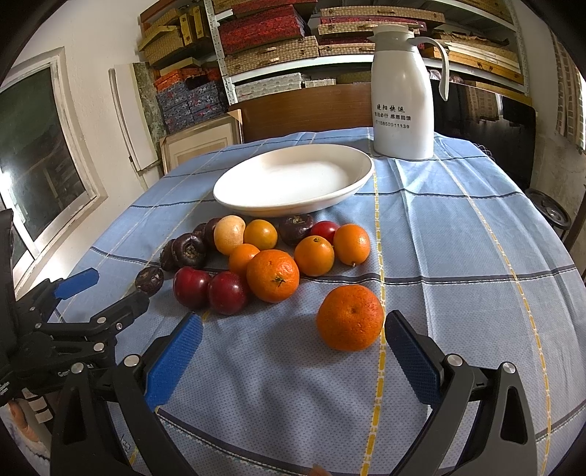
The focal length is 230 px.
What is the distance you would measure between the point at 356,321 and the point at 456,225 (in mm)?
203

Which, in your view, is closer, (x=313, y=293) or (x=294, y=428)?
(x=294, y=428)

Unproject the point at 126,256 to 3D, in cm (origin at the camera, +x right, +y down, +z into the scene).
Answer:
(-29.5, 1.2, 31.5)

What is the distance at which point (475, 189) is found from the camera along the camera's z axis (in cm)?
27.4

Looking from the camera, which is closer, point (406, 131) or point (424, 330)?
point (424, 330)

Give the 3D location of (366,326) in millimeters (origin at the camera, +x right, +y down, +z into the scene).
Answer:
(45, 48, 129)

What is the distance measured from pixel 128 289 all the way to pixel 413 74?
0.597 m

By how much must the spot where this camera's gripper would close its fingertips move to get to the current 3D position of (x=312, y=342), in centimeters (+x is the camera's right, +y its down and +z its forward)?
(1.3, 3.4, 3.3)

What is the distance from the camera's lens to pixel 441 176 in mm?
325

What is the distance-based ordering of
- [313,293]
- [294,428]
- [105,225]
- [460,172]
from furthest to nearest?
[105,225] → [460,172] → [313,293] → [294,428]

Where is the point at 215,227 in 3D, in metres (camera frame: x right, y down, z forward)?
(-0.084, -0.024, 0.231)

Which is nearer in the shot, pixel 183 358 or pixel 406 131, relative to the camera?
pixel 183 358

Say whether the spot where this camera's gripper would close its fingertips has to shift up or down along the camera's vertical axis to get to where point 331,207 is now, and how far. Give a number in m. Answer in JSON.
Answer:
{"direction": "up", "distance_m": 0.093}

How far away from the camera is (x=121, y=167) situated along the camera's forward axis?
41.44 inches

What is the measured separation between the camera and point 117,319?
0.107 meters

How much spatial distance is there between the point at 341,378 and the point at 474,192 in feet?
1.117

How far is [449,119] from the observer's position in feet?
5.314

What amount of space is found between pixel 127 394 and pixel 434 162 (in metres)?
0.526

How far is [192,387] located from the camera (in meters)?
0.140

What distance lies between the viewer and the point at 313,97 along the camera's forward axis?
1015 mm

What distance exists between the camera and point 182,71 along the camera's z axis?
1067 mm

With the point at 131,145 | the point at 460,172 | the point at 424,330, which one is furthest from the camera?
the point at 131,145

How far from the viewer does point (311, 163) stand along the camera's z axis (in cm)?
41.7

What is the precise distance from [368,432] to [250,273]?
150mm

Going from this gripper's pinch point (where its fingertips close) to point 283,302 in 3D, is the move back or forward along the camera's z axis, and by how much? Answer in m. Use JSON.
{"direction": "forward", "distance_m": 0.068}

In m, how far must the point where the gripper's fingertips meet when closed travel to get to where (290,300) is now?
0.068
